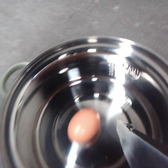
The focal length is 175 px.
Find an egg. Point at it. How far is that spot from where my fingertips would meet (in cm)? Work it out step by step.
Where the fingertips would meet: pixel (58, 126), depth ≈ 13.4 cm
Egg: pixel (84, 125), depth ≈ 25.5 cm
Forward = object depth - fingertip depth = 25.5 - 13.4 = 12.1 cm
Right of the fingertips ≈ 3.7 cm
Down from the fingertips ≈ 2.2 cm
Total distance = √(forward² + right² + down²) = √(12.1² + 3.7² + 2.2²) = 12.8 cm
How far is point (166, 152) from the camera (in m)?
0.090
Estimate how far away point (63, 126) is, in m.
0.312
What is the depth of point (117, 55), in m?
0.237
